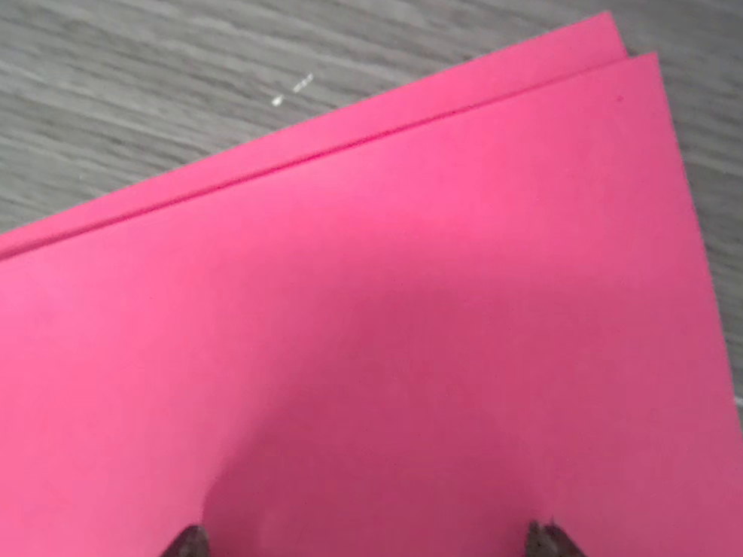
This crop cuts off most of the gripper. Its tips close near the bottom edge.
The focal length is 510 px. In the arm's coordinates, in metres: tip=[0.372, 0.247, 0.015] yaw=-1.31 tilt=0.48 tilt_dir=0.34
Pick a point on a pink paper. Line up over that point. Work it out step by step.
Pink paper: at (397, 349)
Spot straight below the gripper: (387, 550)
Gap right in the picture ~ 0.001 m
Gap up in the picture ~ 0.036 m
Picture right, in the arm's axes = (cos(yaw), sin(yaw)) = (cos(-1.31), sin(-1.31)) = (0.258, -0.966)
Picture up, in the arm's axes = (-sin(yaw), cos(yaw)) = (0.966, 0.258)
Move = gap right * picture right + gap up * picture up = 0.001 * (0.258, -0.966) + 0.036 * (0.966, 0.258) = (0.035, 0.008) m
New position = tip + move = (0.372, 0.247) + (0.035, 0.008) = (0.407, 0.255) m
Length of the move = sqrt(0.035**2 + 0.008**2) = 0.036 m
Lined up before the move (within 0.02 m)? 0.036 >= 0.02, so no
